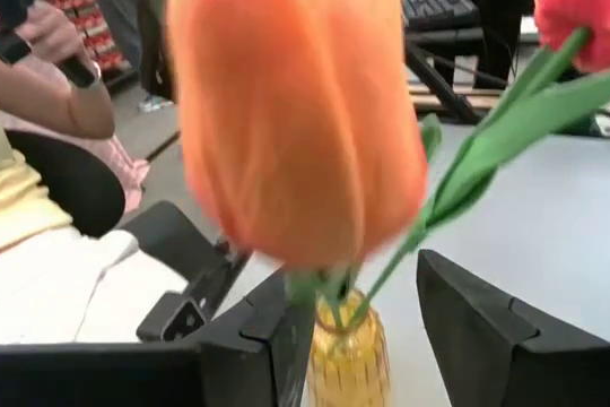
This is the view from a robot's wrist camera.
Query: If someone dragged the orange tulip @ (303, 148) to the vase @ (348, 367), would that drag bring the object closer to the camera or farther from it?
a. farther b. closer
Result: a
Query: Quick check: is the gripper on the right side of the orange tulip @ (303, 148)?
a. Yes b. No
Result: a
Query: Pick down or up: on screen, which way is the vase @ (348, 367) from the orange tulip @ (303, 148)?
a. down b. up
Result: a
